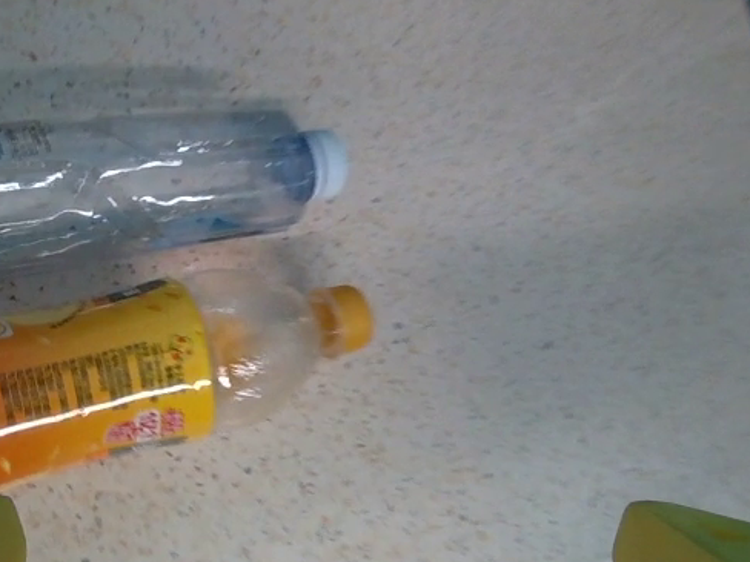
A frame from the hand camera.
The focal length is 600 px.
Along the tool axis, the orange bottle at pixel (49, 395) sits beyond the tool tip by 81 millimetres.
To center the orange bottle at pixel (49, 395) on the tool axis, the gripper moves 82 millimetres left and 32 millimetres down.
